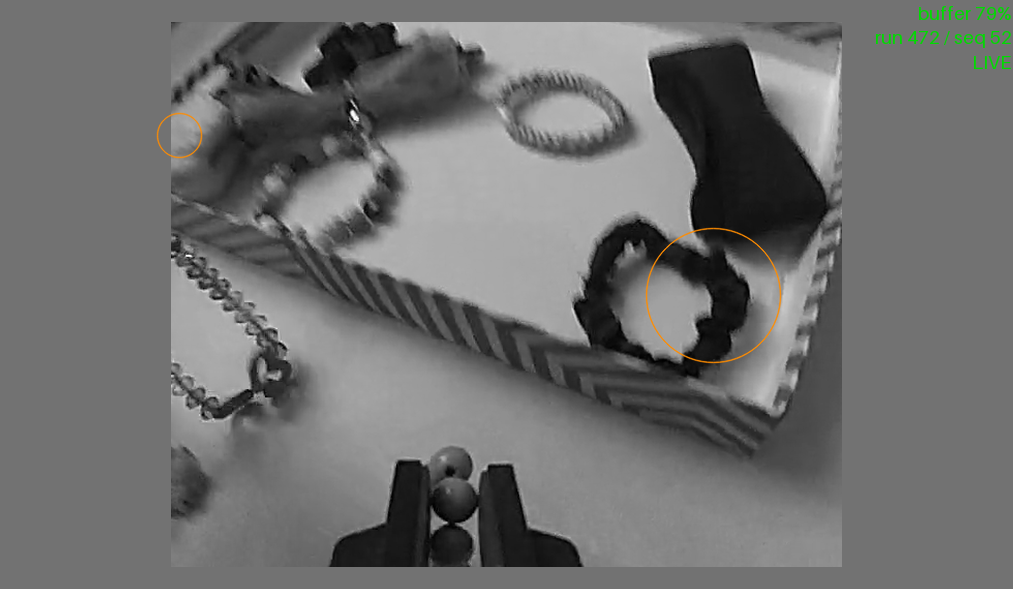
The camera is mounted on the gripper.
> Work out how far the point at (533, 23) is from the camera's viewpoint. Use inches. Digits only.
13.6
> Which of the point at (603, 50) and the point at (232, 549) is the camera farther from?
point at (603, 50)
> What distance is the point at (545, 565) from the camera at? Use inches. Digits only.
3.5
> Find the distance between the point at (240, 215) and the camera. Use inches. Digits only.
11.3
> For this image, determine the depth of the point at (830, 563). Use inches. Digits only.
6.7
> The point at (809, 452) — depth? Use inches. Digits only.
7.6
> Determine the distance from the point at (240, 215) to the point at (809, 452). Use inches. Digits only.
10.5
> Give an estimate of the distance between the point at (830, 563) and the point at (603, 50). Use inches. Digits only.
10.6
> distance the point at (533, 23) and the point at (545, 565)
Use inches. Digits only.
12.8
